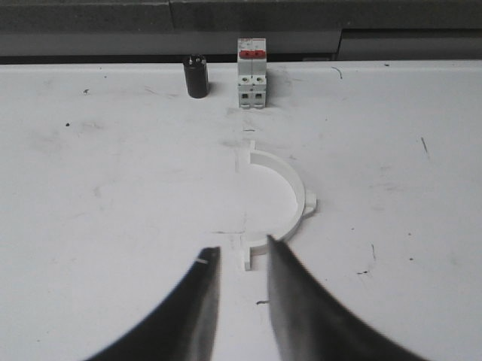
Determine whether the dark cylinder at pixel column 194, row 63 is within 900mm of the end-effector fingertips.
yes
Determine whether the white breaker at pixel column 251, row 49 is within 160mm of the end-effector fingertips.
no
